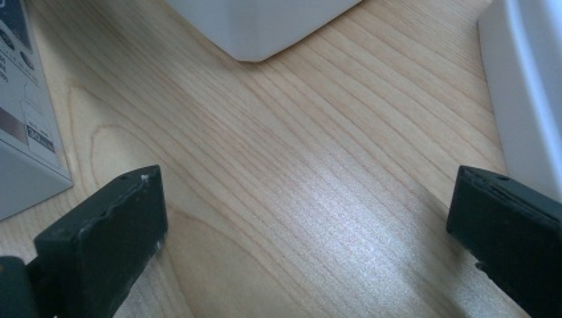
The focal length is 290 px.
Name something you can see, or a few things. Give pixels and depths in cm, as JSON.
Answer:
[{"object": "carton", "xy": [20, 133], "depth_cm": 8.8}]

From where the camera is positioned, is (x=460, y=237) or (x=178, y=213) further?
(x=178, y=213)

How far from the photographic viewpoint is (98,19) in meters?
0.144

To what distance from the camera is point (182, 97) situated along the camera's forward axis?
0.121 metres

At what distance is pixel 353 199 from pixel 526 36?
0.093 meters

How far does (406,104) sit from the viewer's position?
119 millimetres

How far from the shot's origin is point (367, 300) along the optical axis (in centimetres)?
8.6

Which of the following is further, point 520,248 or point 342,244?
point 342,244

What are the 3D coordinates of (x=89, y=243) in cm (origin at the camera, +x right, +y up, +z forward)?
(-3.7, -1.6, 5.5)

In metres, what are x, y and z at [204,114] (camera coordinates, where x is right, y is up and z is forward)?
(-0.031, 0.018, 0.117)

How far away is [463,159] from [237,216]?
86mm

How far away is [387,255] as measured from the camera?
0.092 meters

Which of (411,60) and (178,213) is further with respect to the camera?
(411,60)

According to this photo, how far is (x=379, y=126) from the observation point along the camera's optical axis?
0.114m

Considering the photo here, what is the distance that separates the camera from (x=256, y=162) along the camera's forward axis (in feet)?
0.353

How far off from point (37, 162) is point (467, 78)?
0.166 meters

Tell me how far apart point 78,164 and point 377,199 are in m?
0.111

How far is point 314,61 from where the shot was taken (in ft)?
0.424
